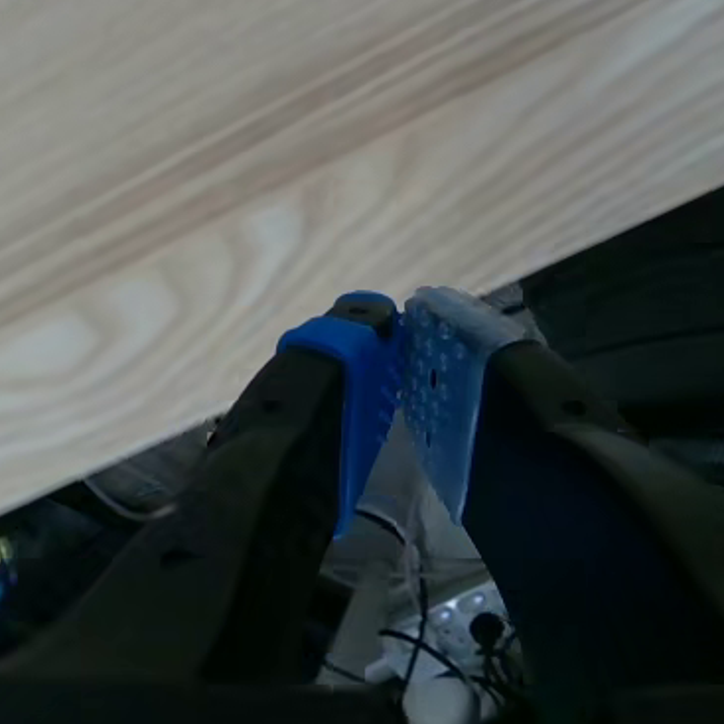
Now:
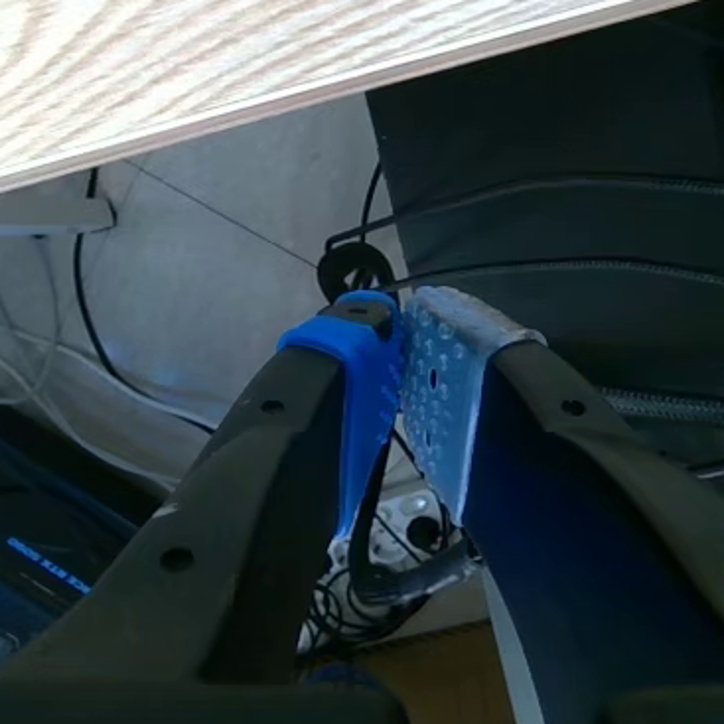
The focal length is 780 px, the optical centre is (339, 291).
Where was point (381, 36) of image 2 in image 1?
[561, 226]
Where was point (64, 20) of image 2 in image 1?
[264, 263]
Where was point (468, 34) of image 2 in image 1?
[644, 210]
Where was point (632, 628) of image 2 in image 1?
on the gripper
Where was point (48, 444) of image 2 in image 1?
hidden
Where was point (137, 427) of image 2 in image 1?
hidden
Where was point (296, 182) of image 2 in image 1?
hidden
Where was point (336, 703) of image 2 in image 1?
on the gripper
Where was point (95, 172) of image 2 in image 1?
hidden
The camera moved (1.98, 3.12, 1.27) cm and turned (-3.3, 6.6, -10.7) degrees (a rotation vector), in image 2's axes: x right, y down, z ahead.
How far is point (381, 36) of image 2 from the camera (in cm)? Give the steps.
Same point in image 1: (561, 226)
Lens distortion: small
Corrected for the turn = (561, 226) rotated by (3.3, -6.6, 10.7) degrees = (480, 216)
Shift in y = 216 - 36 = 180 px
Pixels from centre = 216 - 291 = -75 px
Depth = (focal length * move down - pixels from centre * move ahead) / shift = (780 * 3.12 - (-75) * 1.27) / 180 = (2433.6 - (-95.25)) / 180 = 2528.85 / 180 = 14.0 cm
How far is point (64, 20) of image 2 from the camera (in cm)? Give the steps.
Same point in image 1: (264, 263)
Lens distortion: small
Corrected for the turn = (264, 263) rotated by (3.3, -6.6, 10.7) degrees = (183, 195)
Shift in y = 195 - 20 = 175 px
Pixels from centre = 195 - 291 = -96 px
Depth = (focal length * move down - pixels from centre * move ahead) / shift = (780 * 3.12 - (-96) * 1.27) / 175 = (2433.6 - (-121.92)) / 175 = 2555.52 / 175 = 14.6 cm
